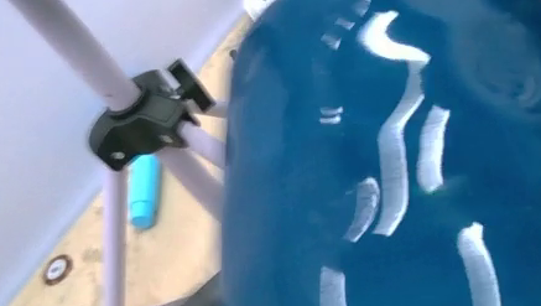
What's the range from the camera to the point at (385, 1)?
4 in
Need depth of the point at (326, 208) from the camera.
3 in
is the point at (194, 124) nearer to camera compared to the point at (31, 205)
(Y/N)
Y
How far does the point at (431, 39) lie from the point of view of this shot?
4 in
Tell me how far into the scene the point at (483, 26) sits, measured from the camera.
4 in
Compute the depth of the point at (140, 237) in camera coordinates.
24 in
